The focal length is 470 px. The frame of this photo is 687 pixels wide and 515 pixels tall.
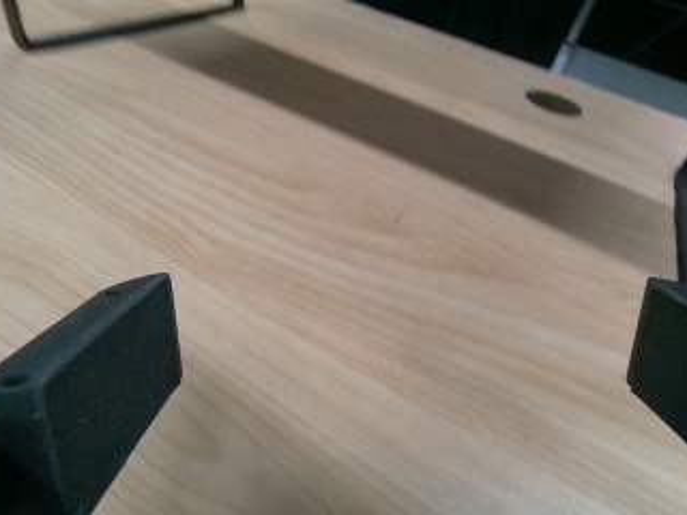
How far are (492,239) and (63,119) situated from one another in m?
0.194

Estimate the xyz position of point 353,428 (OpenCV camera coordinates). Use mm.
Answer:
(3, 45, 123)

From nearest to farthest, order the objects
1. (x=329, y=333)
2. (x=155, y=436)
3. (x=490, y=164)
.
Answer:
(x=155, y=436) < (x=329, y=333) < (x=490, y=164)

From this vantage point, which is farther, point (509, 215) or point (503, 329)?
point (509, 215)

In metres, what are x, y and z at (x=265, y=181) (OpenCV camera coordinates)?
(-0.033, -0.032, 0.198)

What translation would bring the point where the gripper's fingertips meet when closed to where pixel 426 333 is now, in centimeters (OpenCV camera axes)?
(1.4, 1.8, 3.8)

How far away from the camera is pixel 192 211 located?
0.177 m

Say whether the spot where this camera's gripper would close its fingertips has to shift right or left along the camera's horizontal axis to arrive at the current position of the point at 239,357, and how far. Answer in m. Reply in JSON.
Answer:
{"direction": "left", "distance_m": 0.042}

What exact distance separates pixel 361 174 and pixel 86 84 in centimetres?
14.4

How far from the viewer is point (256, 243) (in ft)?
0.554

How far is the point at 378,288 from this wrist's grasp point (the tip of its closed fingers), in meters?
0.050

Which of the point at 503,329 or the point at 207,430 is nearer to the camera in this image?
the point at 207,430

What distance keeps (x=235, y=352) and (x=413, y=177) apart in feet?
0.409

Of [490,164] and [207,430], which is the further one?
[490,164]

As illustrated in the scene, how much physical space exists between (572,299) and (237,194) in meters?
0.137

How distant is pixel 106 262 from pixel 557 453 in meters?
0.147

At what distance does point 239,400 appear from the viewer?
124 mm

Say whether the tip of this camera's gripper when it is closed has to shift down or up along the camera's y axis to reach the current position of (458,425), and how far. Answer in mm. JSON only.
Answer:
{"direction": "down", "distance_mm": 41}

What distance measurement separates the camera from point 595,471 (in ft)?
0.408

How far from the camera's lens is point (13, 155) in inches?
7.21

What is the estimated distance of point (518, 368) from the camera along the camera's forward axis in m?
0.147

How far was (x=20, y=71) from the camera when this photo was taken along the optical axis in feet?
0.761

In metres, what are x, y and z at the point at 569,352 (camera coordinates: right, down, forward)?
(0.076, 0.032, 0.154)

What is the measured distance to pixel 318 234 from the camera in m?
0.178

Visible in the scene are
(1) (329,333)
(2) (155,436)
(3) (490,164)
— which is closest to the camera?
(2) (155,436)

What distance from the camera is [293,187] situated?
198mm

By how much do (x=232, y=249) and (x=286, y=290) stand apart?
2.6 cm
